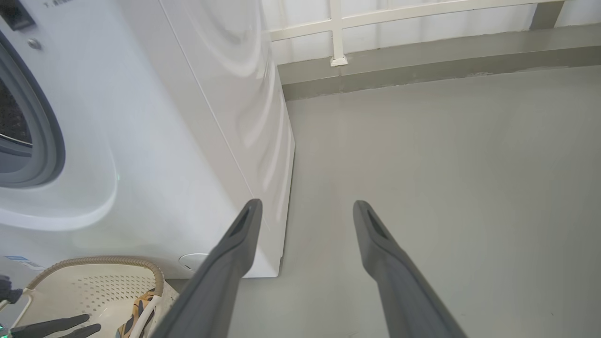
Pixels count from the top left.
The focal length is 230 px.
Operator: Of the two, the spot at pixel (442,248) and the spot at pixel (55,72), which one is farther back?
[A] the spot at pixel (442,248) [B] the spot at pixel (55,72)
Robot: A
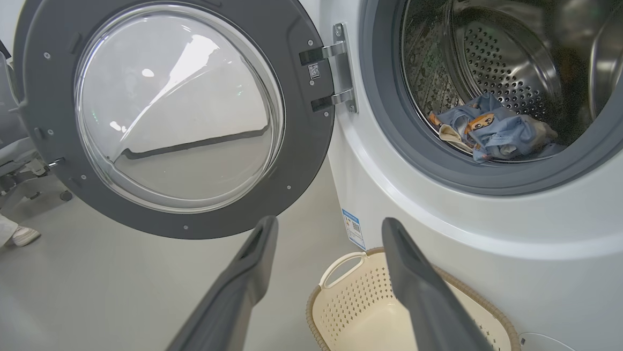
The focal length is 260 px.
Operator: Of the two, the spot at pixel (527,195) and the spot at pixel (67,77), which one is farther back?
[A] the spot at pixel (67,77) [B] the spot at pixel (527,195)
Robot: A
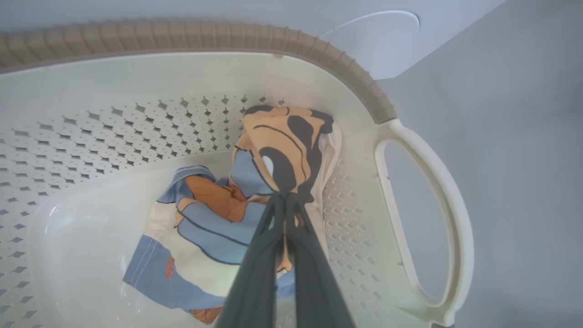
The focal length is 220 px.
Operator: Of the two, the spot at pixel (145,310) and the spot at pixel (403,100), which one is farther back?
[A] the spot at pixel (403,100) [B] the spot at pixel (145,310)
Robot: A
